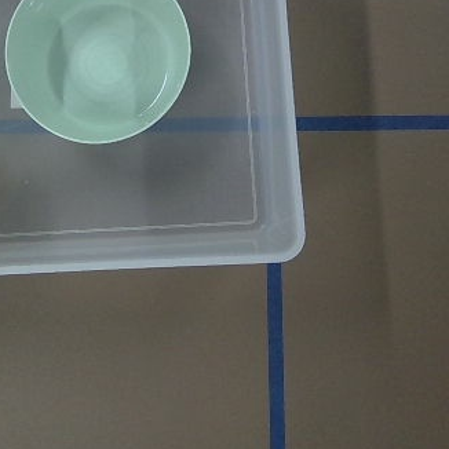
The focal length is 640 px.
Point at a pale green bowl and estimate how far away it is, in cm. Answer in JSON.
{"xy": [97, 37], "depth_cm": 45.4}
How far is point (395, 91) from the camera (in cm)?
44.1
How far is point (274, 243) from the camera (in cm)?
36.5
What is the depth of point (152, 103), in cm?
44.6
